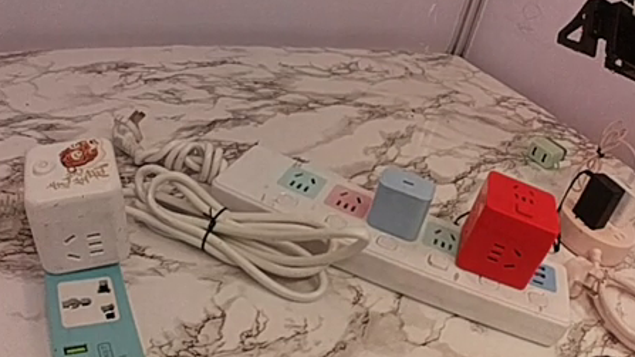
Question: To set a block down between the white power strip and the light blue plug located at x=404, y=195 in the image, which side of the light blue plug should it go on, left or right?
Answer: left

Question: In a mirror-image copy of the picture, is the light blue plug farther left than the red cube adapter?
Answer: no

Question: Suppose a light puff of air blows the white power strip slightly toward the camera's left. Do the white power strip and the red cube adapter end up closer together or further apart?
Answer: further apart

